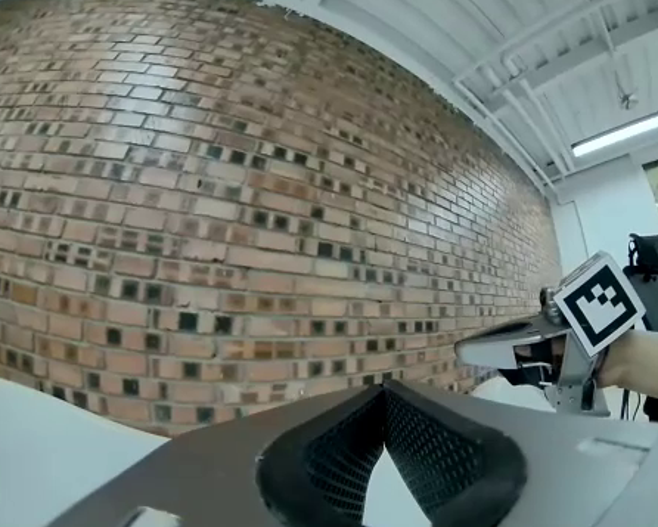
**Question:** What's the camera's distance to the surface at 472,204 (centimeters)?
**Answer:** 109.1 cm

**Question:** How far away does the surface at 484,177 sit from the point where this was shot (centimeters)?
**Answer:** 122.9 cm

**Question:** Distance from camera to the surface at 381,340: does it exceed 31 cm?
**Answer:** Yes

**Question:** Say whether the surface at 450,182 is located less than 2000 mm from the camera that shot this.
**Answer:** Yes

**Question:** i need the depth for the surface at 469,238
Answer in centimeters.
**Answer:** 101.4 cm

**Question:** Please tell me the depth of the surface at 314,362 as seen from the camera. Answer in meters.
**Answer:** 0.619 m

